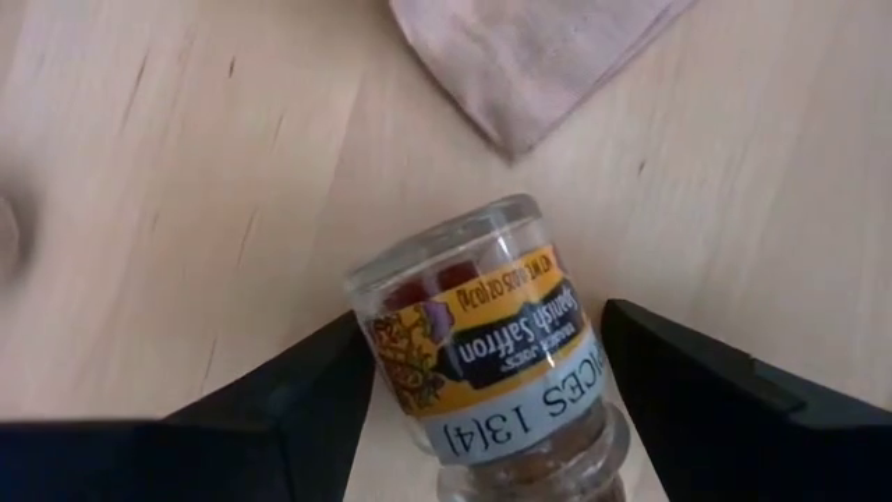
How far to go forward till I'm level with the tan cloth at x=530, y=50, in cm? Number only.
0.9

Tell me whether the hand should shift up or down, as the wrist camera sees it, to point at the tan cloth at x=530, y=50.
up

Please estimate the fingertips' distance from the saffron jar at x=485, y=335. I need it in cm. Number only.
3.5

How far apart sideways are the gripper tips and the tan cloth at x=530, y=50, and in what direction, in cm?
right: 0.7

